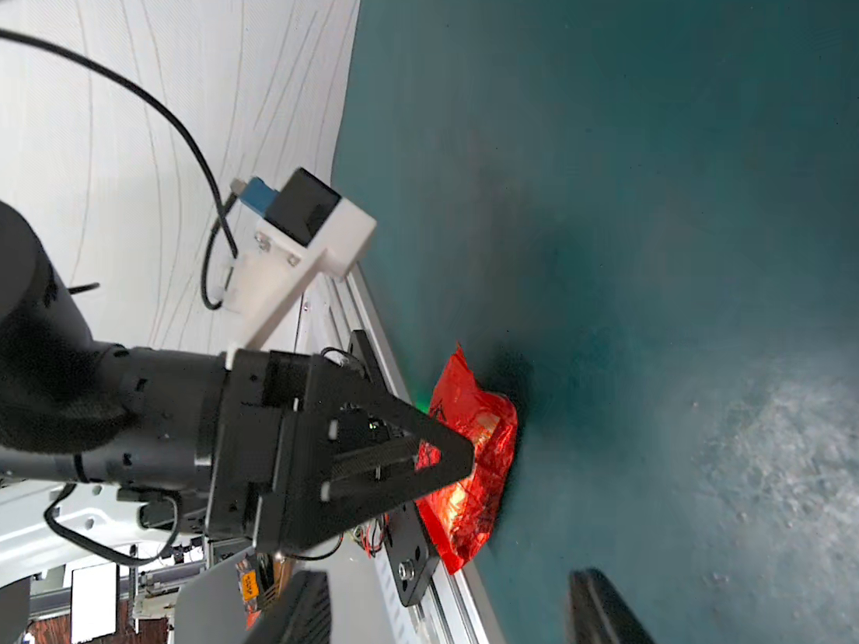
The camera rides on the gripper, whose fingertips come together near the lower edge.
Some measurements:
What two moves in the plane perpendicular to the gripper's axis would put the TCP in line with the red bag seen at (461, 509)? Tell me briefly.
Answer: Go 0.5 in to the right and 4.1 in down.
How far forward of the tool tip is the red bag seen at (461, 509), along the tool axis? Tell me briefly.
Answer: Close to 4.8 in.
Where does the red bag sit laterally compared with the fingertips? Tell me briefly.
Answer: 0.5 in to the right.
